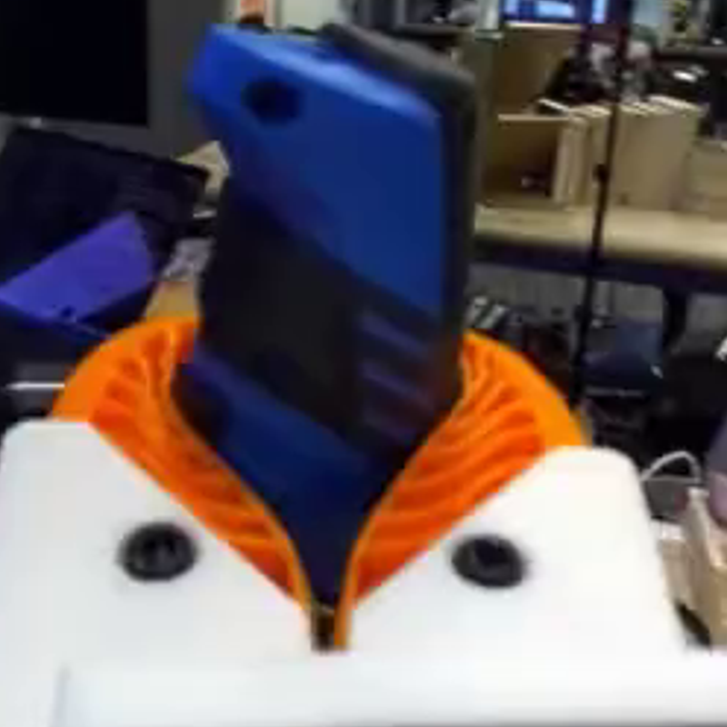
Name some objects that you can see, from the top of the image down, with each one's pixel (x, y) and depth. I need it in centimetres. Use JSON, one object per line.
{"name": "wooden box", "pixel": [520, 68], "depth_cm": 245.5}
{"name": "wooden box", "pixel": [517, 150], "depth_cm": 235.2}

